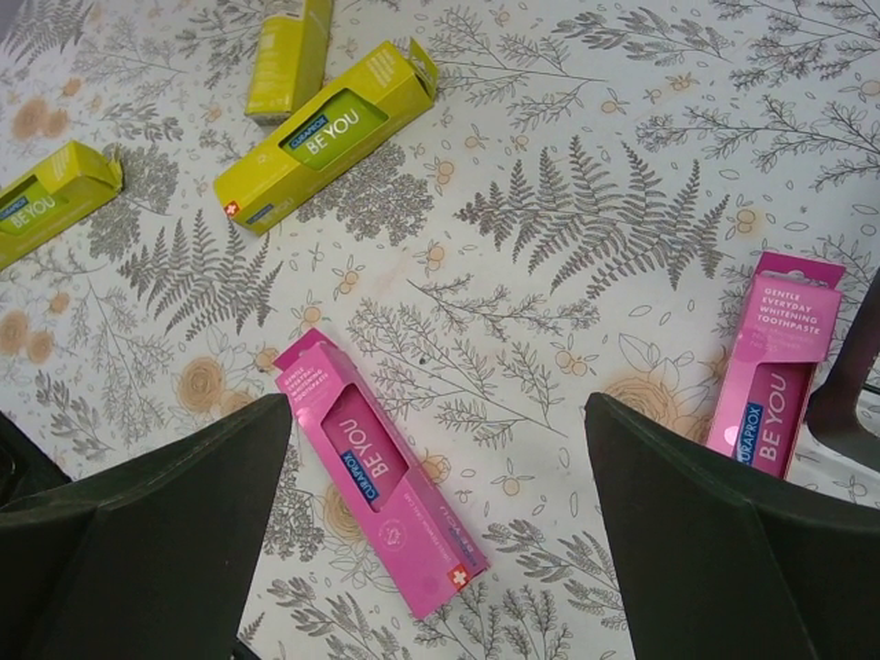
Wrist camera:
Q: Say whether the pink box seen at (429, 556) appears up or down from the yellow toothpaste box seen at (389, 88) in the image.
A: down
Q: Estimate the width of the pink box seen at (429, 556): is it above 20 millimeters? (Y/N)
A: Y
